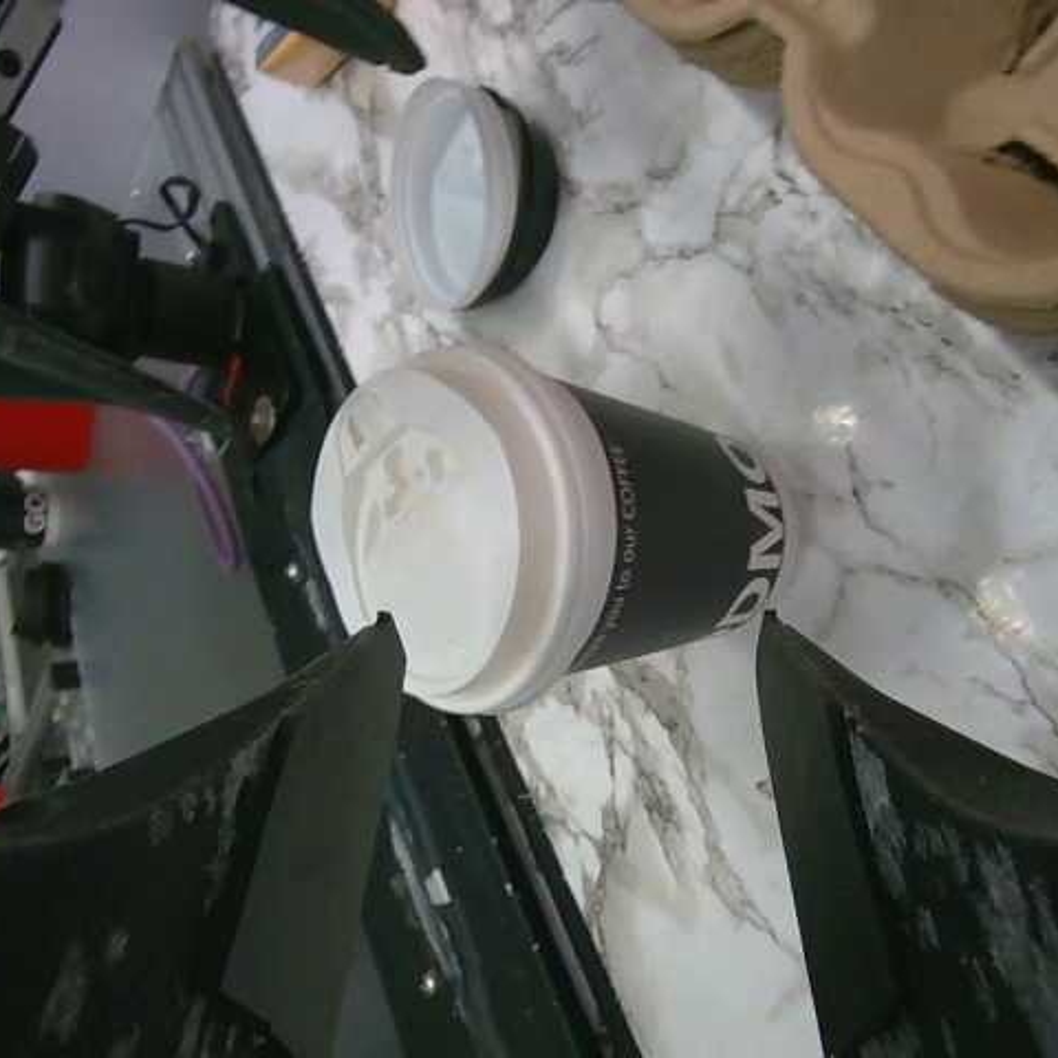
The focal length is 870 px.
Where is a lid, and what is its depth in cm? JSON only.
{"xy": [457, 164], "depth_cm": 37.2}
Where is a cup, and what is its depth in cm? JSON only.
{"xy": [545, 530], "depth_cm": 18.2}
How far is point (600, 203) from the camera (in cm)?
33.9
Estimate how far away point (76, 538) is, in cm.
85.6
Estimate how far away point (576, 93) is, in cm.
35.1
